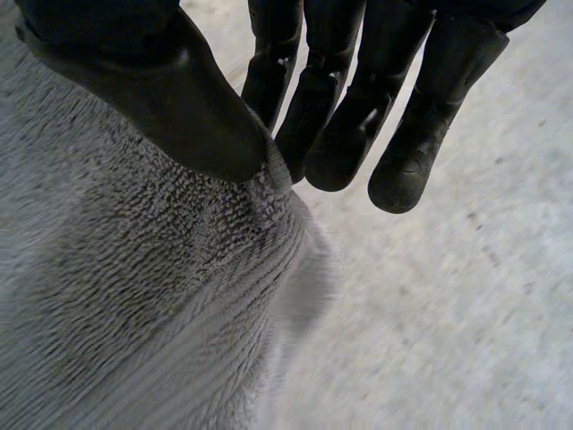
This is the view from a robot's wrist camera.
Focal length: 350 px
Checking: how far is the spot at [399, 351] from my camera right now?
Answer:
47.3 centimetres
Checking: how far is the spot at [435, 399] from my camera right now?
Answer:
45.6 centimetres
Checking: how far is the spot at [368, 256] from my camera right now?
Answer:
49.8 centimetres
Checking: how far is the spot at [381, 305] from my camera right now?
Answer:
48.5 centimetres
Checking: how far is the spot at [411, 256] from my camera right now?
Answer:
49.0 centimetres
Checking: how far is the spot at [388, 342] from my camera right now?
Answer:
47.7 centimetres
So how far is the spot at [431, 389] from the spot at [399, 351]?
Answer:
6.0 centimetres
